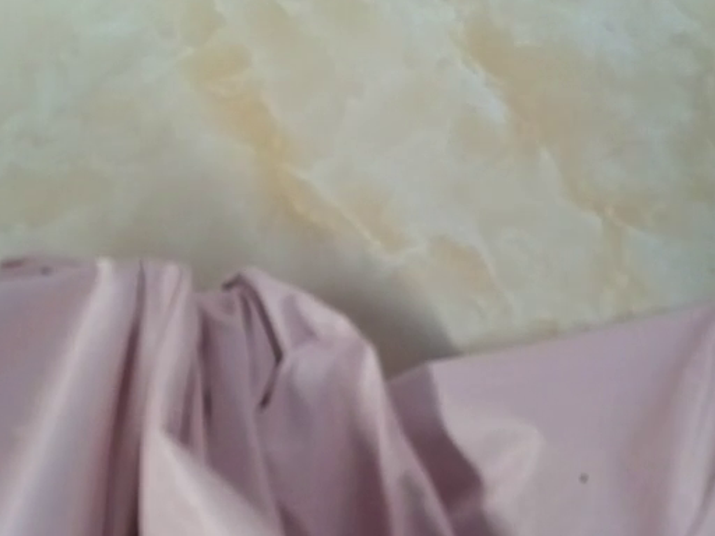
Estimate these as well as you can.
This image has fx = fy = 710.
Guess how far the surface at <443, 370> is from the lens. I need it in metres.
0.118 m, roughly.

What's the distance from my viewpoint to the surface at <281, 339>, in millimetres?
117 mm or so.

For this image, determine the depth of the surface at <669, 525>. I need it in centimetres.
Estimated at 10.1 cm.

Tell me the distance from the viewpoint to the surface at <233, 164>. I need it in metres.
Close to 0.138 m.

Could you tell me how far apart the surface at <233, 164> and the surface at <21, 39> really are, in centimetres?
roughly 6.4 cm

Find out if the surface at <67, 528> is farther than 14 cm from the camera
Nope.

